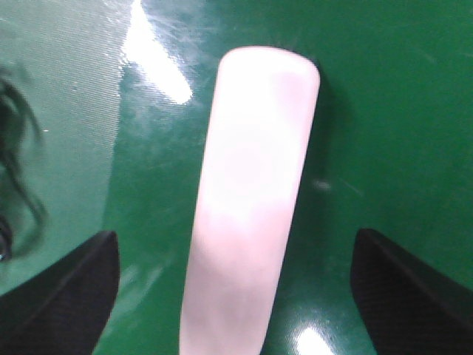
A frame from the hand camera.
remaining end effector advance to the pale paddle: 2.7cm
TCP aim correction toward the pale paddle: 0.6cm to the right; 1.4cm up
